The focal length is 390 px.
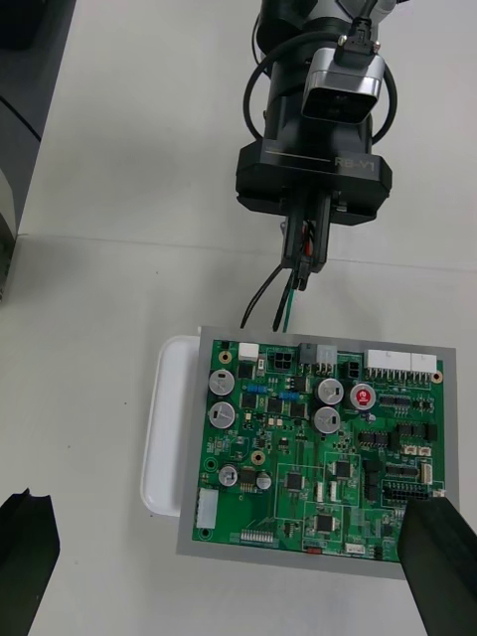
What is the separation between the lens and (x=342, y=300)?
454mm

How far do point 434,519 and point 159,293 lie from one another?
0.404m

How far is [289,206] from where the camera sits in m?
0.307

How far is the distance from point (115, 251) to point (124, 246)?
0.012 m

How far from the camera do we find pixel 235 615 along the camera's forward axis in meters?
0.378

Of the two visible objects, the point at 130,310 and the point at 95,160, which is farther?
the point at 95,160

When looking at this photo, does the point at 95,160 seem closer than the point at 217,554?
No

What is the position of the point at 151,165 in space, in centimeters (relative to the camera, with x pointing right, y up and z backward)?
(-10.6, 19.9, -50.5)

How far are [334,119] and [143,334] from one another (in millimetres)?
295

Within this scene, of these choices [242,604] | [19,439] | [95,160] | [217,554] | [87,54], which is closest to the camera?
[217,554]

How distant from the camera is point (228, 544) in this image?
0.262 metres

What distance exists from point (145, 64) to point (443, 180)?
1.426ft

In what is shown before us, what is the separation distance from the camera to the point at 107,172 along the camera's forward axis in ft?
1.655

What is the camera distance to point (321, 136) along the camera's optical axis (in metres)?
0.287

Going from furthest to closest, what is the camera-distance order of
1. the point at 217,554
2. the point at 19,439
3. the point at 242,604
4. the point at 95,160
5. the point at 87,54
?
the point at 87,54, the point at 95,160, the point at 19,439, the point at 242,604, the point at 217,554

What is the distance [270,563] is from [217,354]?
5.75 inches

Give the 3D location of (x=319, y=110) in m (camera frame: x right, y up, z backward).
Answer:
(0.058, 0.140, -0.261)

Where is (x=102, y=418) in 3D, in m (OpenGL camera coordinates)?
(-0.143, -0.110, -0.428)

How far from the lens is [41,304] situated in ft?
1.519

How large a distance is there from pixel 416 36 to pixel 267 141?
0.441 meters

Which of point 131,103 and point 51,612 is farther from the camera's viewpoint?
point 131,103

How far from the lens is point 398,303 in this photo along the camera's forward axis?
0.451m

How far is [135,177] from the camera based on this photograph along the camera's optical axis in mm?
501
